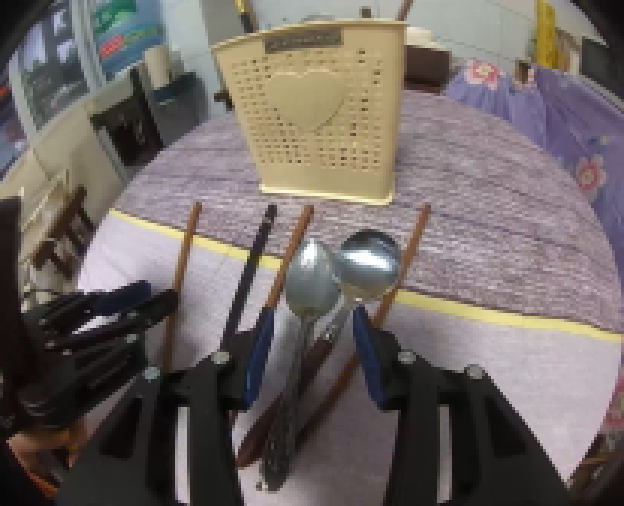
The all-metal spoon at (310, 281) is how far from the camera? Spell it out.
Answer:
fifteen centimetres
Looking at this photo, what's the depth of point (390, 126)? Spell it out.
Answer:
fifteen centimetres
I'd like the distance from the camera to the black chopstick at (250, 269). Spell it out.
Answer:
eighteen centimetres
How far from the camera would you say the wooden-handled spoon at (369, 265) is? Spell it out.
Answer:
fifteen centimetres
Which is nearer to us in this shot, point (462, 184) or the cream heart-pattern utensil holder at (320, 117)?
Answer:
the cream heart-pattern utensil holder at (320, 117)
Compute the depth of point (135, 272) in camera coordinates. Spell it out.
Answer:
twenty centimetres
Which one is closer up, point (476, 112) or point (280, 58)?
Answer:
point (280, 58)
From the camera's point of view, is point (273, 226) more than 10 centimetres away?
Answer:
yes
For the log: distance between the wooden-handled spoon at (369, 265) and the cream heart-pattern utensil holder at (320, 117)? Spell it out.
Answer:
eleven centimetres
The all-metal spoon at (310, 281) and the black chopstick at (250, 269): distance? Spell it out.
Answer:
five centimetres
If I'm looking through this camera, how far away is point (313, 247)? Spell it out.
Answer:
sixteen centimetres
